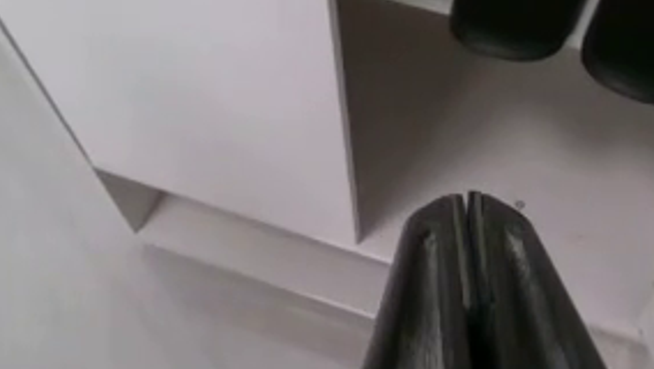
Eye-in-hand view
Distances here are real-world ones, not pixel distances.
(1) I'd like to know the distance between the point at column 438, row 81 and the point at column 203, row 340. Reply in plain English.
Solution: Around 385 mm, point to point.
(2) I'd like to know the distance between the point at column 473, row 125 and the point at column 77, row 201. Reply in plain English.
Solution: Around 509 mm, point to point.
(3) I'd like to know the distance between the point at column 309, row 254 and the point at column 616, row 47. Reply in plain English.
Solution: Around 464 mm, point to point.
